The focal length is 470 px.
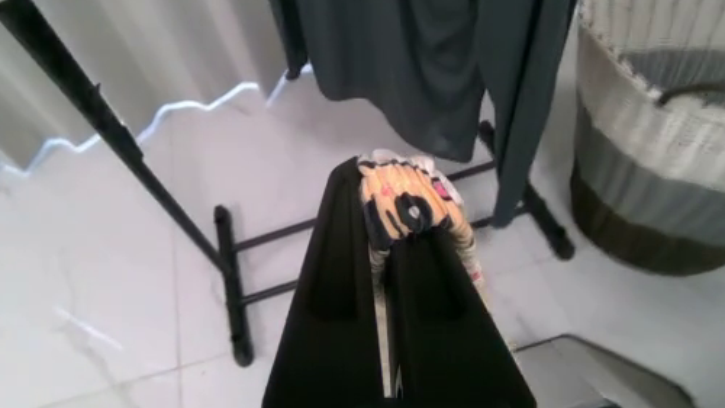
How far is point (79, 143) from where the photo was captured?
4.548 ft

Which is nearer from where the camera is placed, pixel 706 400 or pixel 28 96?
pixel 706 400

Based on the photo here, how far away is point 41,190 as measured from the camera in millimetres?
1307

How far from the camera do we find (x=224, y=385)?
0.964m

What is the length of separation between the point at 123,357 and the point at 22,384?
0.236 meters

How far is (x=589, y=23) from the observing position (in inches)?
30.99

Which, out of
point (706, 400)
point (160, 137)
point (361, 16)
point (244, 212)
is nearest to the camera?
point (361, 16)

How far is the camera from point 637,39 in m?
0.903

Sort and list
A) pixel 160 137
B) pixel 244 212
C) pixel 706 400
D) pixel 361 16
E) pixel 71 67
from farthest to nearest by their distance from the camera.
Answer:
pixel 160 137 → pixel 244 212 → pixel 706 400 → pixel 361 16 → pixel 71 67

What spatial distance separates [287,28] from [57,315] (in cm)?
88.6

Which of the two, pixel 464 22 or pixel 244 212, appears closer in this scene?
pixel 464 22

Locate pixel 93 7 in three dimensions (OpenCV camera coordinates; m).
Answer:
(-0.666, -0.485, 1.095)

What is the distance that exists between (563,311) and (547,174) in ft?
1.104

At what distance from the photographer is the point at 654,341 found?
3.082 feet

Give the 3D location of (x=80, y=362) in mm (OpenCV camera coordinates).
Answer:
(-631, 355, 1018)

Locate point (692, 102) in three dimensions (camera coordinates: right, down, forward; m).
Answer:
(0.438, -0.136, 0.654)

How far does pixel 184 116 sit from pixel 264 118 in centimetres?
26.1

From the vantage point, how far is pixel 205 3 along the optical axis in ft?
3.890

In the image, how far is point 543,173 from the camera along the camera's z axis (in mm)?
1165

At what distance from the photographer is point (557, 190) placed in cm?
113.4

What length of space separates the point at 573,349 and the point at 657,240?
34.5 centimetres

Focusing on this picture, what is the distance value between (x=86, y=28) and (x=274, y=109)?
1.752 feet
